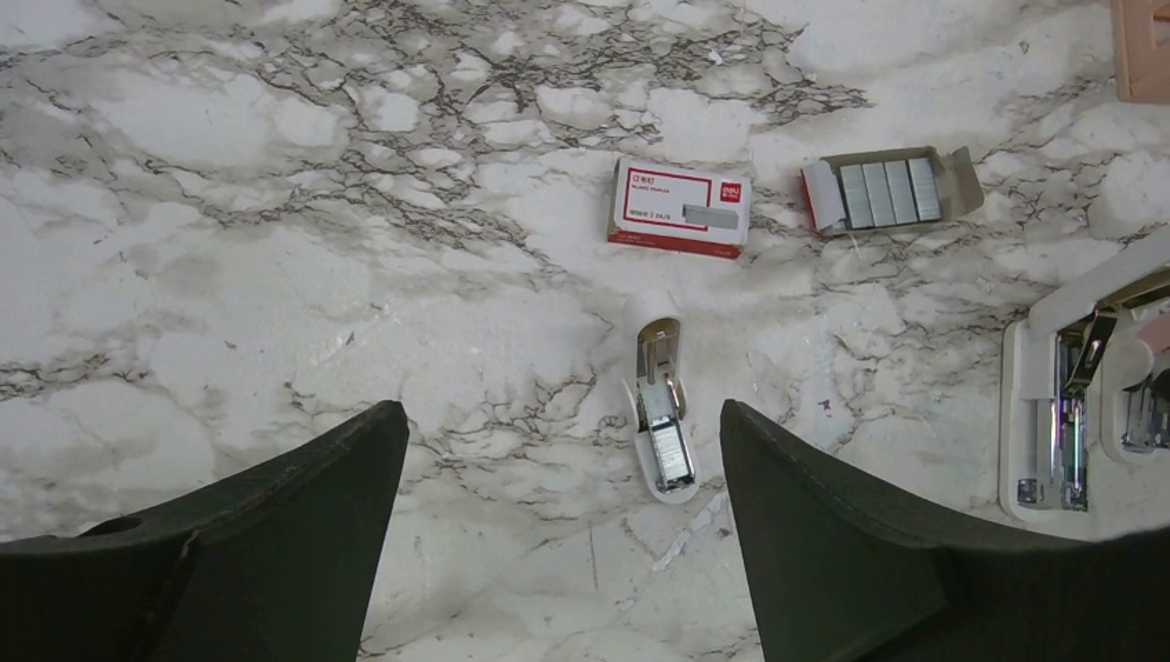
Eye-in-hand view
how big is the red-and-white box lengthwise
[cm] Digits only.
6.8
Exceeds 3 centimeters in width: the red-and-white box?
Yes
